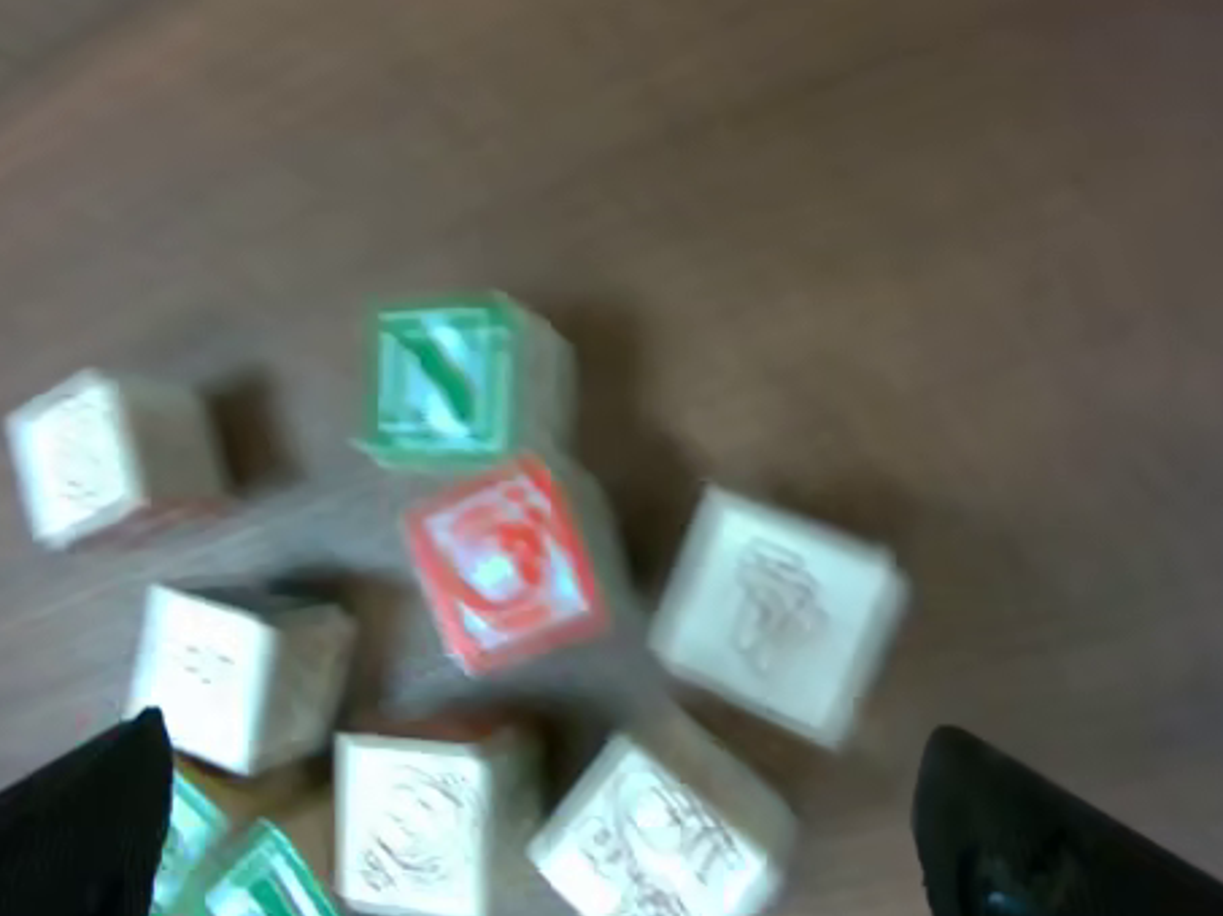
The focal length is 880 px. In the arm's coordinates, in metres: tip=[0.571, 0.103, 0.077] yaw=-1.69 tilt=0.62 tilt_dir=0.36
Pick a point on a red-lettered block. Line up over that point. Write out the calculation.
Red-lettered block: pixel (511, 539)
Where the gripper would land: (674, 670)
Gap right in the picture ≈ -0.024 m
Gap up in the picture ≈ 0.026 m
Picture right, in the arm's axes = (cos(yaw), sin(yaw)) = (cos(-1.69), sin(-1.69)) = (-0.119, -0.993)
Picture up, in the arm's axes = (-sin(yaw), cos(yaw)) = (0.993, -0.119)
Move = gap right × picture right + gap up × picture up = -0.024 × (-0.119, -0.993) + 0.026 × (0.993, -0.119) = (0.029, 0.021) m
Goal = tip + move = (0.571, 0.103) + (0.029, 0.021) = (0.600, 0.124) m
Length of the move = √(0.029² + 0.021²) = 0.036 m
Lined up already (within 0.02 m)? 0.036 ≥ 0.02, so no
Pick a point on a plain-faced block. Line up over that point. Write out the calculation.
Plain-faced block: pixel (247, 649)
Where the gripper would land: (674, 670)
Gap right in the picture ≈ -0.080 m
Gap up in the picture ≈ 0.004 m
Picture right, in the arm's axes = (cos(yaw), sin(yaw)) = (cos(-1.69), sin(-1.69)) = (-0.119, -0.993)
Picture up, in the arm's axes = (-sin(yaw), cos(yaw)) = (0.993, -0.119)
Move = gap right × picture right + gap up × picture up = -0.080 × (-0.119, -0.993) + 0.004 × (0.993, -0.119) = (0.013, 0.079) m
Goal = tip + move = (0.571, 0.103) + (0.013, 0.079) = (0.584, 0.182) m
Length of the move = √(0.013² + 0.079²) = 0.080 m
Lined up already (within 0.02 m)? 0.080 ≥ 0.02, so no
